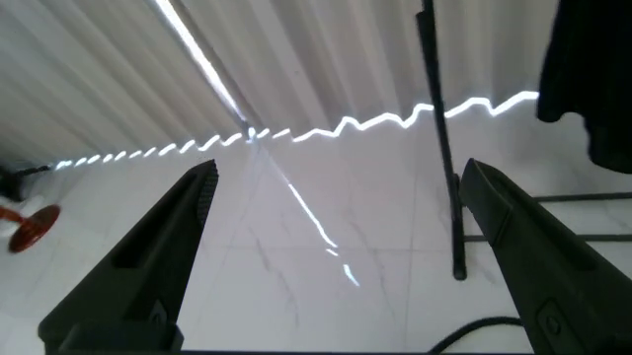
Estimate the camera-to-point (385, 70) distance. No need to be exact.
1.2 m.
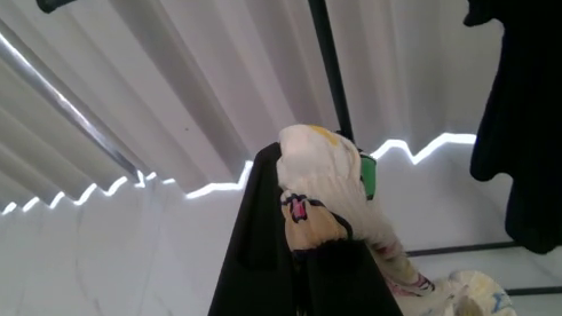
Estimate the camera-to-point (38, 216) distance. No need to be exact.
1.7 m.
